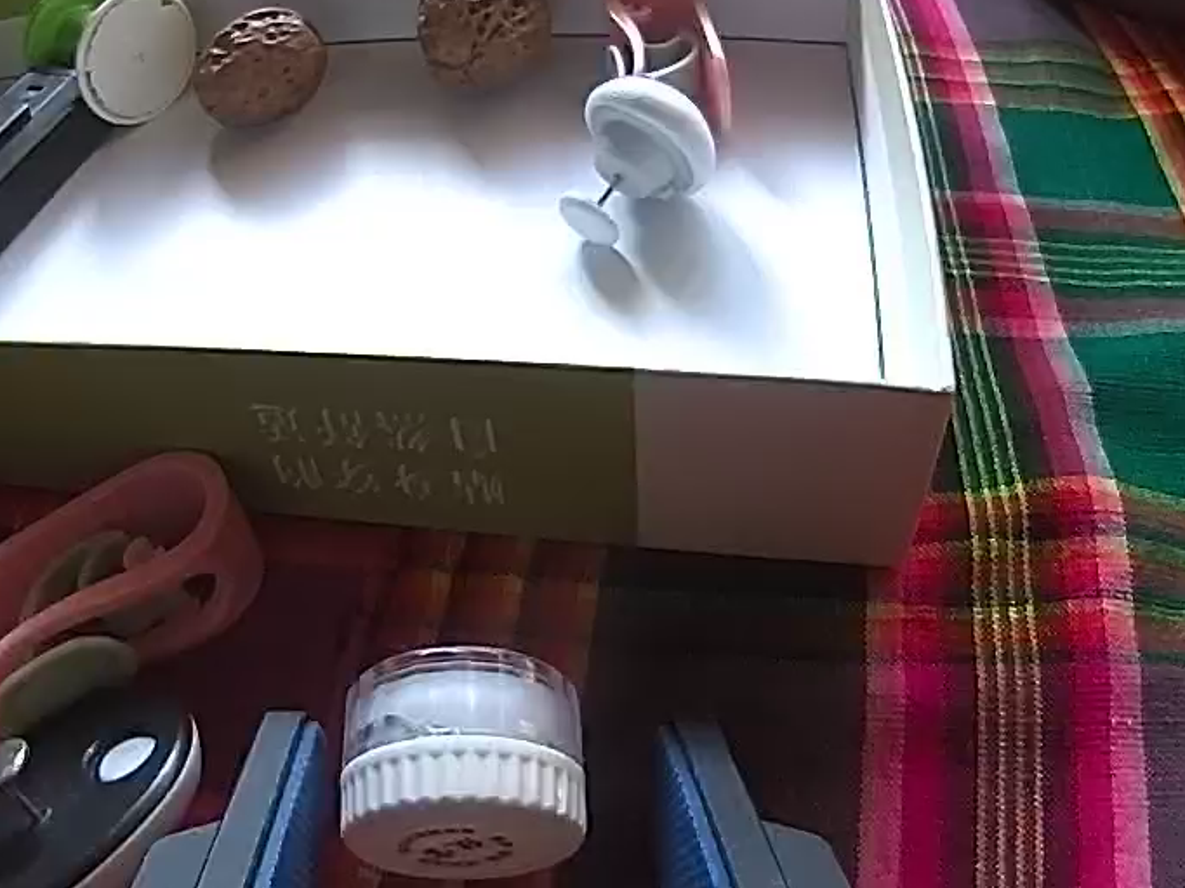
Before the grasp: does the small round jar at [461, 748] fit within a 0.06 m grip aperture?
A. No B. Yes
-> B
